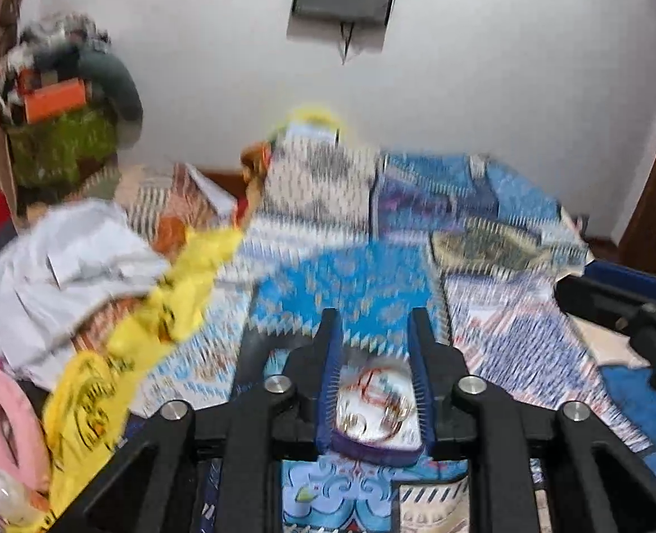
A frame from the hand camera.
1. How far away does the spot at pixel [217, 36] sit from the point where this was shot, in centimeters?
120.2
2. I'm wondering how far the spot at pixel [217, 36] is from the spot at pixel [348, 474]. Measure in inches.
62.0
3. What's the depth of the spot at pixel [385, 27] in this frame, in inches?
46.7
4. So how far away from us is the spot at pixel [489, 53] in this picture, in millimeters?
1217
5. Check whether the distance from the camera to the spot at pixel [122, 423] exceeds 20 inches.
No
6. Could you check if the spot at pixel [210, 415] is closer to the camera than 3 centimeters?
No
